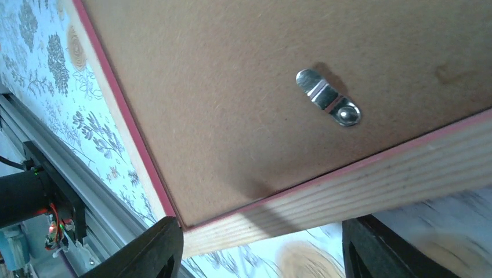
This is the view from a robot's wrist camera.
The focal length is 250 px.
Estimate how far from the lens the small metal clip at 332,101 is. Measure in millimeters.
The small metal clip at 332,101 sits about 83 millimeters away.
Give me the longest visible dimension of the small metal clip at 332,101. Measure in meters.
Best guess, 0.026 meters.
